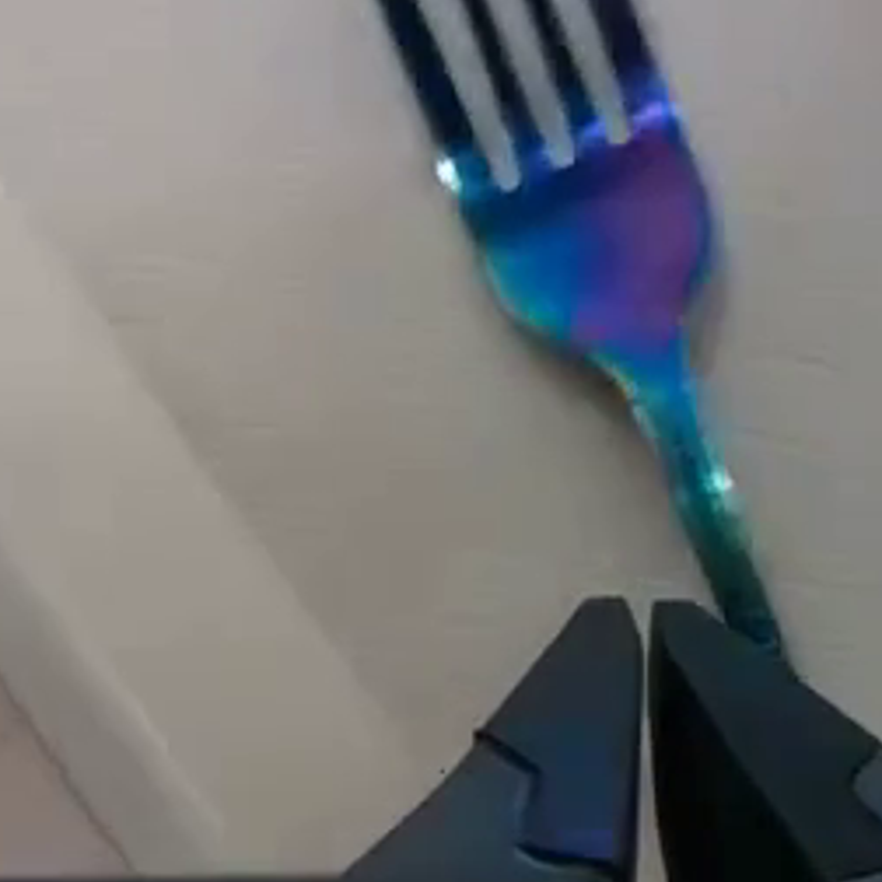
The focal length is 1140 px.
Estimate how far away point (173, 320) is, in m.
0.123
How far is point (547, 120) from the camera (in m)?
0.122
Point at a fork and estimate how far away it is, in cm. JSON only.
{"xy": [593, 225], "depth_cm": 12.1}
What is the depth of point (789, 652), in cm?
12.2
